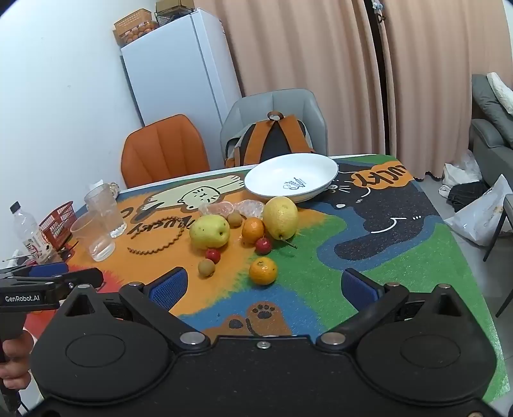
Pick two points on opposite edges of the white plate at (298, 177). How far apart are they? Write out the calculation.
Actual size ≈ 19.7 cm
Opposite edges: (245, 177), (334, 177)
Size in pixels = 334 − 245 = 89 px
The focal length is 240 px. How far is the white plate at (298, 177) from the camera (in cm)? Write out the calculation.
Depth = focal length × actual size / size in pixels = 240 × 19.7 / 89 = 53.1 cm
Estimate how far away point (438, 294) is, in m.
0.071
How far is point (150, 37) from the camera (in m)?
0.934
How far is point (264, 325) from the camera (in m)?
0.270
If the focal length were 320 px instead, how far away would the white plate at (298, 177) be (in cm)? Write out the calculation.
Depth = focal length × actual size / size in pixels = 320 × 19.7 / 89 = 70.8 cm
